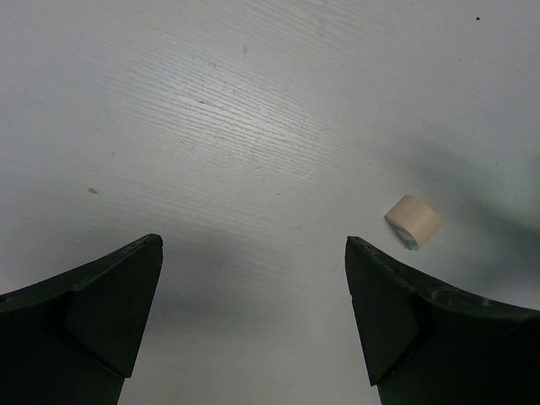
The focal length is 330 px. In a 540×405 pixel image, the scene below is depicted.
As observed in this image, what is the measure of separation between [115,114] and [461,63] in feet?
0.967

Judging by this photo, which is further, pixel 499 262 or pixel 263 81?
pixel 499 262

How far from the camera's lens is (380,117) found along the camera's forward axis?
0.919 feet

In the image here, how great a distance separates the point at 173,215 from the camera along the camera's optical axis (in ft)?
0.820

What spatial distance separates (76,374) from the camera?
0.272 ft

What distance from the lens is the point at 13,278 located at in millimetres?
230

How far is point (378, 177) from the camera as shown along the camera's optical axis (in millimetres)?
285

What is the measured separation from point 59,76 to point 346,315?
291mm

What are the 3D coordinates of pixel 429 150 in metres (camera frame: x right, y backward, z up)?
(0.148, -0.294, 0.049)

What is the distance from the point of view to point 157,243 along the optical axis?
0.476 ft

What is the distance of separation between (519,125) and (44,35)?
40.4 centimetres

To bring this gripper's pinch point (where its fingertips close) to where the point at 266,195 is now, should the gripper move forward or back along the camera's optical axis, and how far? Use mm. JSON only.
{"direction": "forward", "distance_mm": 115}

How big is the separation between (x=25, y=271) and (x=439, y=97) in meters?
0.358

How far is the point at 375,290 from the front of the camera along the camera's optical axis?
107 mm

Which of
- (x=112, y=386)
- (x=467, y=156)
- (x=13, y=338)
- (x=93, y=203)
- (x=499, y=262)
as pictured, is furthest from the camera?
(x=499, y=262)

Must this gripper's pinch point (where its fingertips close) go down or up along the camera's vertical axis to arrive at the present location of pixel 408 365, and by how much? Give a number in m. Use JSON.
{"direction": "down", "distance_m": 0.023}

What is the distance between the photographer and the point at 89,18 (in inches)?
8.79

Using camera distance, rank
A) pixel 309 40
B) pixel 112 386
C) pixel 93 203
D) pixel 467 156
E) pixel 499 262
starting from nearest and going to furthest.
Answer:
1. pixel 112 386
2. pixel 93 203
3. pixel 309 40
4. pixel 467 156
5. pixel 499 262

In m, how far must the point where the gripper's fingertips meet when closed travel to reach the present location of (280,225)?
0.122

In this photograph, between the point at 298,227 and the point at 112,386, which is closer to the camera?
the point at 112,386

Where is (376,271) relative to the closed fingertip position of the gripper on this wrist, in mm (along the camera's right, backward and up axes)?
(42, 44, -4)

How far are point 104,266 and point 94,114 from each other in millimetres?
168

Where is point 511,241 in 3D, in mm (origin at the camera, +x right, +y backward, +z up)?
(247, -326, -36)

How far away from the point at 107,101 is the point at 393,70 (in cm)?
22.8

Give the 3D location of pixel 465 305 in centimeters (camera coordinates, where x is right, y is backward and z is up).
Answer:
(4.3, -7.0, -2.1)

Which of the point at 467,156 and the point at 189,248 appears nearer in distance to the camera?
the point at 189,248

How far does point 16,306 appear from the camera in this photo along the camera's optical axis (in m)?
0.068
